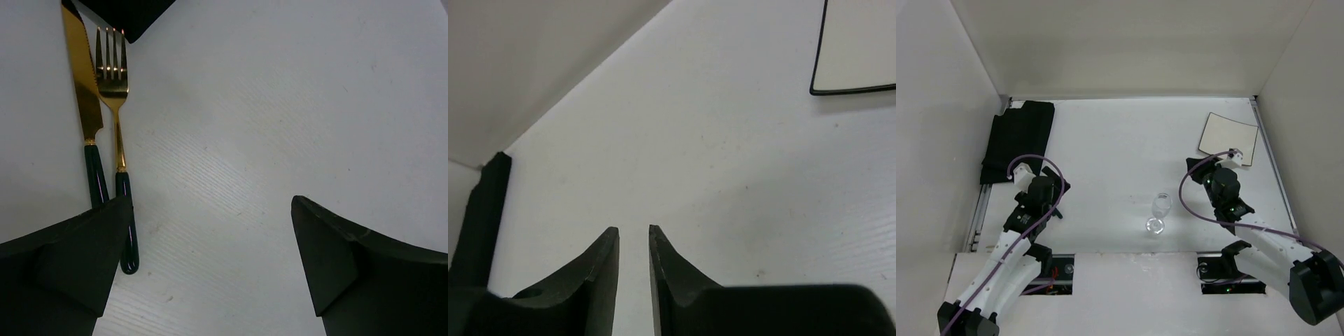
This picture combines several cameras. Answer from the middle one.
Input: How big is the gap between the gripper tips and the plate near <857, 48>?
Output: 0.257 m
